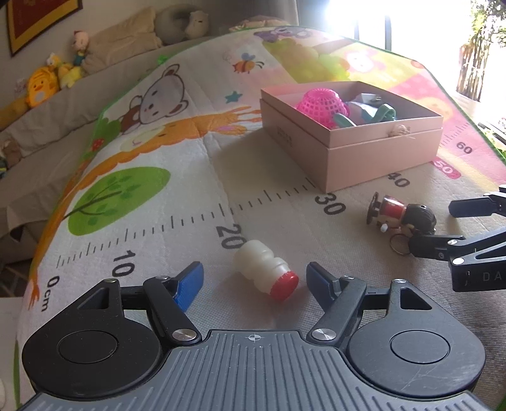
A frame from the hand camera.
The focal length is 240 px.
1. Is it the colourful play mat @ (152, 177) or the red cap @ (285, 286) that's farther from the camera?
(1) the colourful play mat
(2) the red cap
(1)
